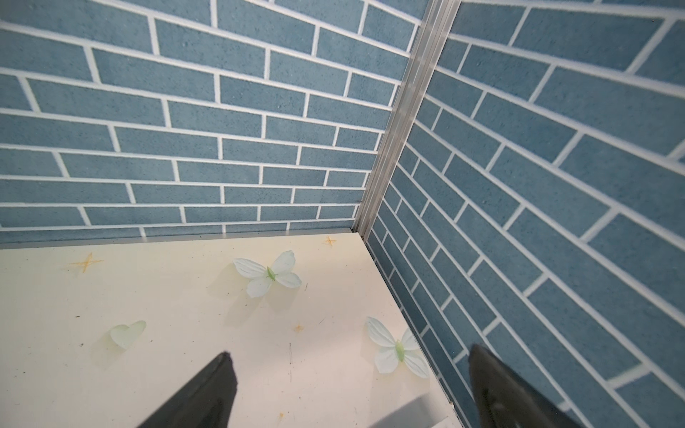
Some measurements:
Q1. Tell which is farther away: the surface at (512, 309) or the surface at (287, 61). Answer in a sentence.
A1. The surface at (287, 61) is farther.

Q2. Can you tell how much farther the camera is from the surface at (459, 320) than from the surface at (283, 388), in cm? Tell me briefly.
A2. Close to 6.8 cm.

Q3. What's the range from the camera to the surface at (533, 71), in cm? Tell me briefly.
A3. Approximately 26.4 cm.

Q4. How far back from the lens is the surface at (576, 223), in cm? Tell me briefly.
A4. 23.6 cm.

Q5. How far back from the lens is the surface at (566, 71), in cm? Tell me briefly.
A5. 23.8 cm from the camera.

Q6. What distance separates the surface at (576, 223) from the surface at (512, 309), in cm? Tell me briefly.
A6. approx 11.7 cm

